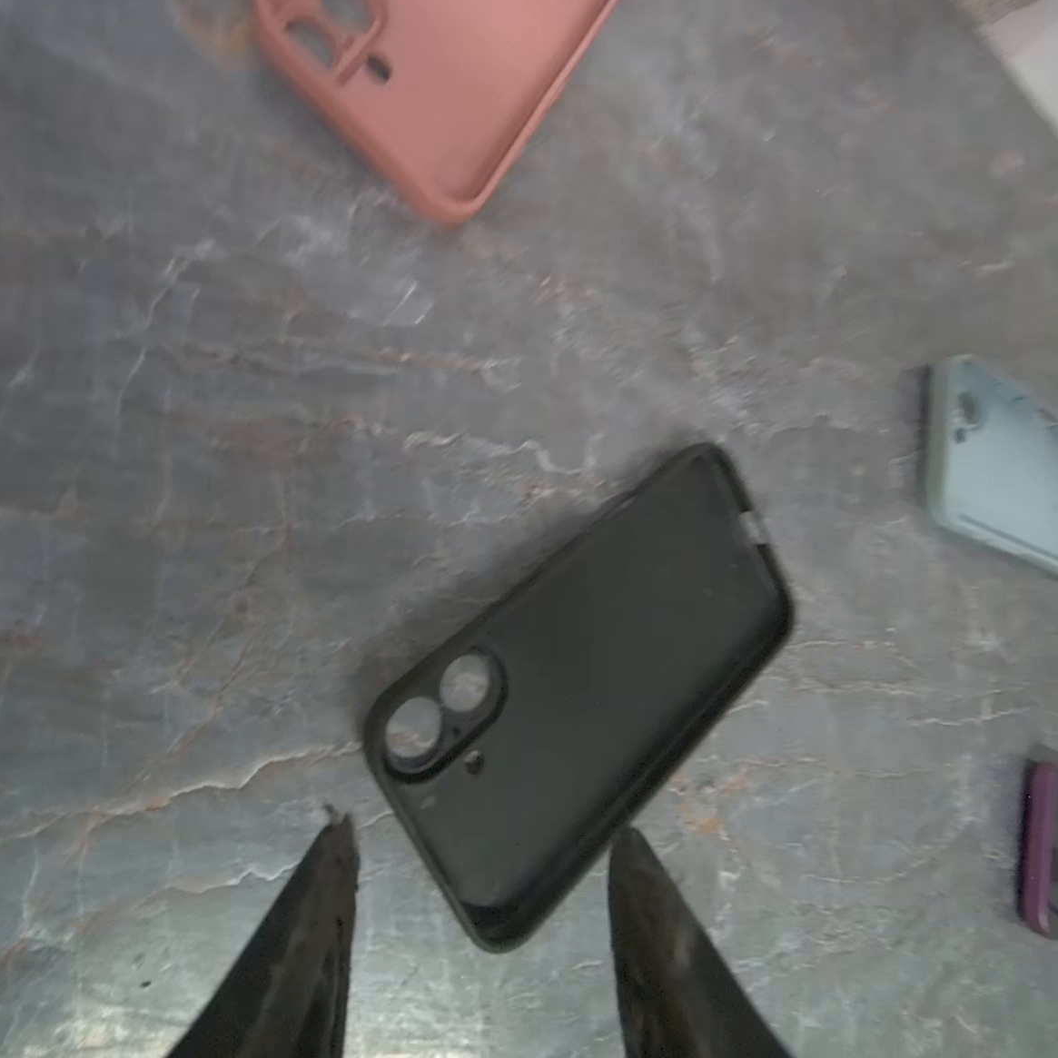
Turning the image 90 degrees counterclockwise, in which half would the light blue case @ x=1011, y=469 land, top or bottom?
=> top
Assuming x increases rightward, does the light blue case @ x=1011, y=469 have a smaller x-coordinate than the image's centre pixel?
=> no
